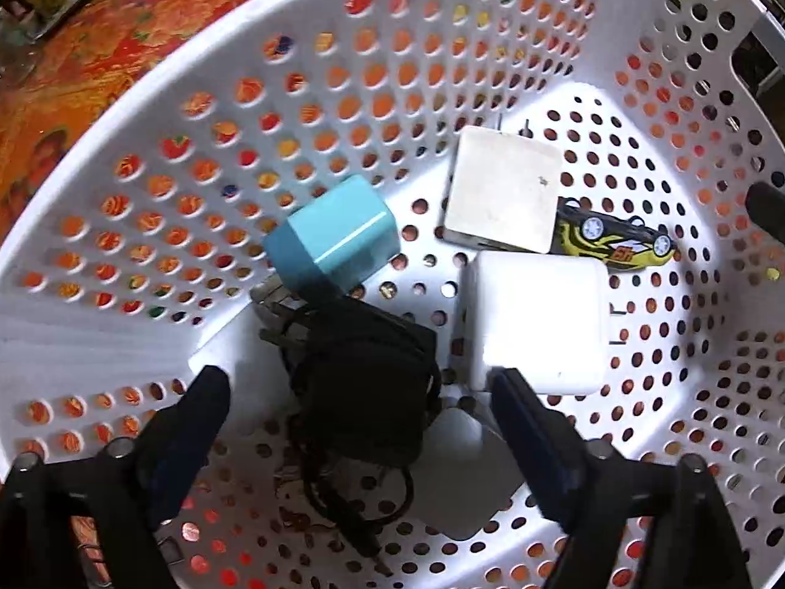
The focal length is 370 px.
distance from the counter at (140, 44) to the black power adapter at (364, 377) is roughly 348 mm
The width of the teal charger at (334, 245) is 53 mm.
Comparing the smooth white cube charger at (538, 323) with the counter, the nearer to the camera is the smooth white cube charger.
